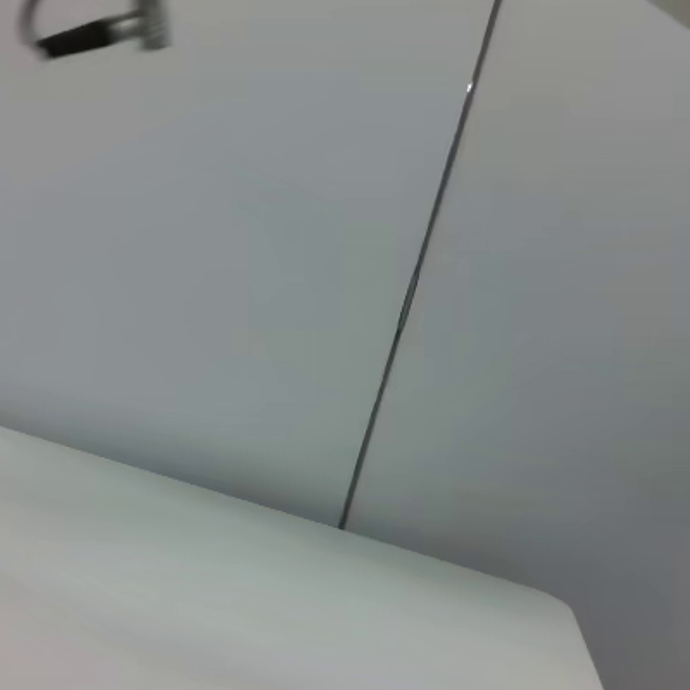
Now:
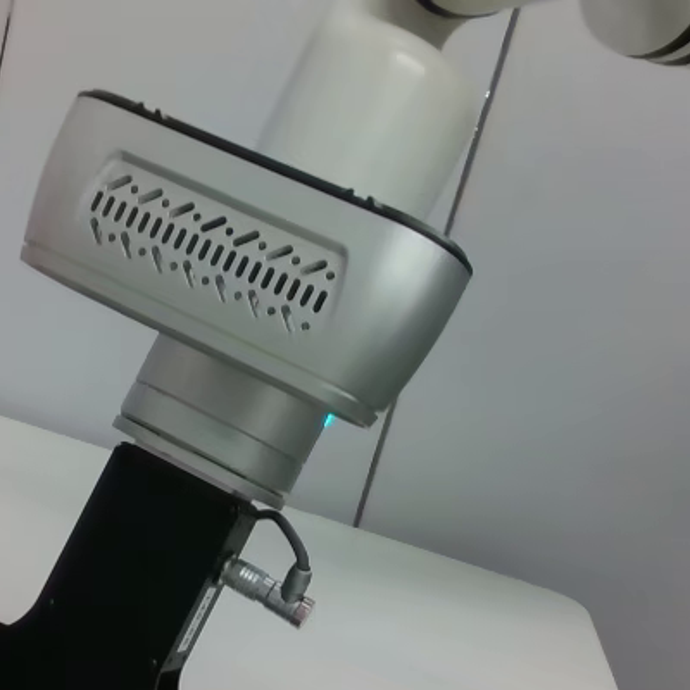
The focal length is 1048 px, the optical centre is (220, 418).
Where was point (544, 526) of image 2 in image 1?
[527, 524]
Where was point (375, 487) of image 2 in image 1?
[359, 487]
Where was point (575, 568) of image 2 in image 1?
[558, 564]
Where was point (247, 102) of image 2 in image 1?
[227, 105]
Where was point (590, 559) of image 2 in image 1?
[573, 556]
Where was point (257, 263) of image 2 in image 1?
moved
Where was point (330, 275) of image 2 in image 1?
moved
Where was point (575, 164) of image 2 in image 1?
[554, 164]
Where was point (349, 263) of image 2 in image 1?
moved
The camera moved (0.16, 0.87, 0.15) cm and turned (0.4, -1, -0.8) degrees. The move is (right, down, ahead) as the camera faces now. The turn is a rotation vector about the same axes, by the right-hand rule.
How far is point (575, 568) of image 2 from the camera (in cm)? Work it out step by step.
In image 1: (558, 564)
Lens distortion: small
With the camera's turn undone = (558, 564) rotated by (-0.4, 1, 0.8) degrees = (577, 577)
Parallax in y = 577 - 568 = 9 px, too small to triangulate
Depth ≈ 85.2 cm
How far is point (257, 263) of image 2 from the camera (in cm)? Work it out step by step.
In image 1: it moved, so can't triangulate
Depth ≈ 25.6 cm
